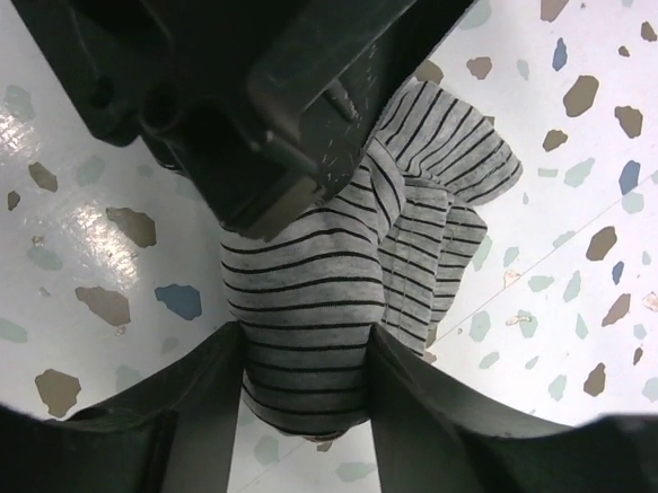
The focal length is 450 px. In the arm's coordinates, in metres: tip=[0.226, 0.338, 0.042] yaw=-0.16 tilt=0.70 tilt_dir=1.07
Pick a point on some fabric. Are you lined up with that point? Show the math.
Fabric: at (317, 315)
Going straight down, the gripper lands at: (301, 331)
Error right in the picture ≈ -0.001 m
Error up in the picture ≈ 0.012 m
Picture right, in the arm's axes = (cos(yaw), sin(yaw)) = (cos(-0.16), sin(-0.16)) = (0.987, -0.159)
Picture up, in the arm's axes = (-sin(yaw), cos(yaw)) = (0.159, 0.987)
Move = error right * picture right + error up * picture up = -0.001 * (0.987, -0.159) + 0.012 * (0.159, 0.987) = (0.001, 0.012) m
Goal = tip + move = (0.226, 0.338) + (0.001, 0.012) = (0.227, 0.350) m
Length of the move = sqrt(0.001^2 + 0.012^2) = 0.012 m
Lined up (within 0.02 m)? 0.012 < 0.02, so yes
